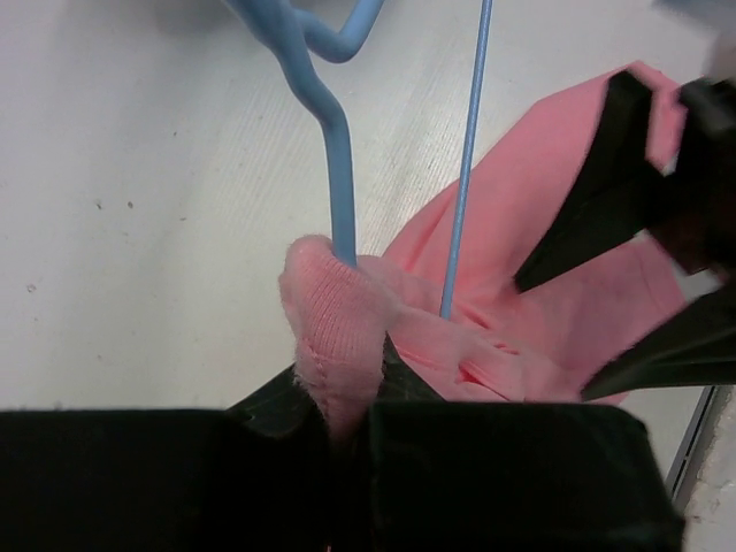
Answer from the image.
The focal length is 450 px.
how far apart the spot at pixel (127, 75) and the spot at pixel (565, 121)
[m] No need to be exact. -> roughly 0.36 metres
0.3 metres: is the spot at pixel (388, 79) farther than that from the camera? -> yes
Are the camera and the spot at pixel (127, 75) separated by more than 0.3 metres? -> yes
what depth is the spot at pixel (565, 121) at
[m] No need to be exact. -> roughly 0.35 metres
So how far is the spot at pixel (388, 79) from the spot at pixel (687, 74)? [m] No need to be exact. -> roughly 0.24 metres
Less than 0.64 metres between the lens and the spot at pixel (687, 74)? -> yes
